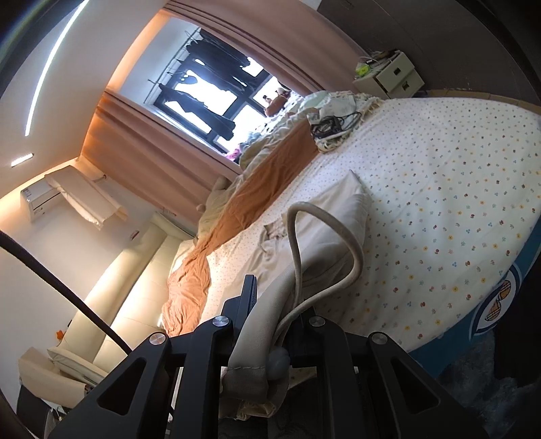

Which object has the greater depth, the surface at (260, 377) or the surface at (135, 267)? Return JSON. {"estimate": "surface at (135, 267)"}
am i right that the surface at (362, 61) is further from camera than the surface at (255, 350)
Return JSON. {"estimate": true}
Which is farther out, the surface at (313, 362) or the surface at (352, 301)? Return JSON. {"estimate": "surface at (352, 301)"}
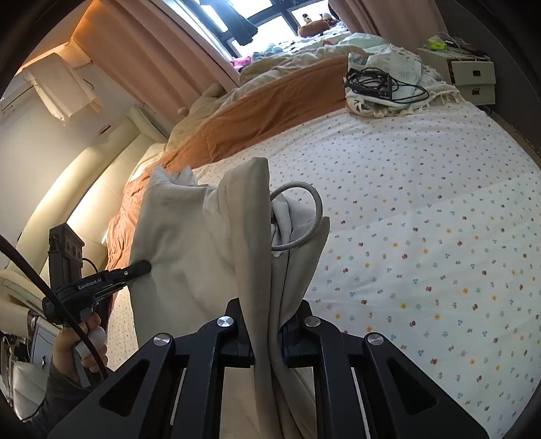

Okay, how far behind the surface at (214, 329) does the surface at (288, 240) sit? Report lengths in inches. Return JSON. {"estimate_in": 1.5}
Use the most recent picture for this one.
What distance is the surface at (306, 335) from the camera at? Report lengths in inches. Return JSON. {"estimate_in": 3.0}
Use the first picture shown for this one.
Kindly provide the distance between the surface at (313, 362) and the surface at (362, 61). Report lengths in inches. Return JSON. {"estimate_in": 78.5}
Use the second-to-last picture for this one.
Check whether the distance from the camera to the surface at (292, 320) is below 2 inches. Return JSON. {"estimate": false}
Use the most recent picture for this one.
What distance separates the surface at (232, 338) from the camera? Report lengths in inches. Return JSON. {"estimate_in": 3.0}
